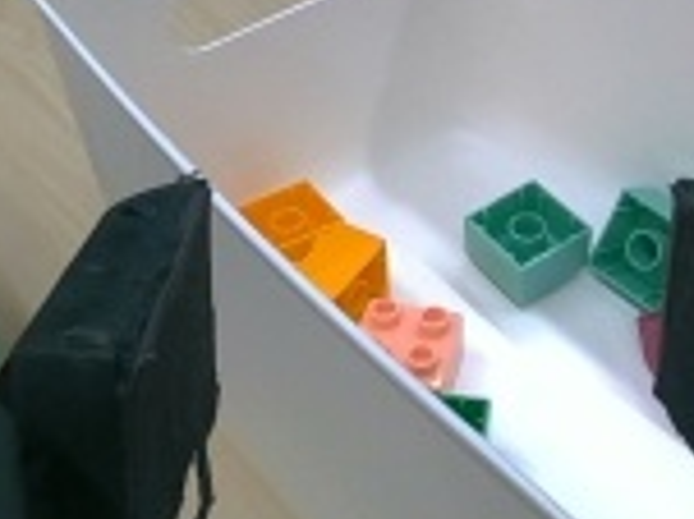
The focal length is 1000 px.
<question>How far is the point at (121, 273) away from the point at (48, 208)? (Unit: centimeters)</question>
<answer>34.7 cm</answer>
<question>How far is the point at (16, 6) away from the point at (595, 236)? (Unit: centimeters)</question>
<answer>33.4 cm</answer>
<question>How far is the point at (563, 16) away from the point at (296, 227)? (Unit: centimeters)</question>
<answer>11.9 cm</answer>
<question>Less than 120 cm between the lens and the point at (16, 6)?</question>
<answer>Yes</answer>
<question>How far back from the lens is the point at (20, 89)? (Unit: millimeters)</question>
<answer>469 mm</answer>
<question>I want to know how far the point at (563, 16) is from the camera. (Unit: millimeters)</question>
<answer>345 mm</answer>
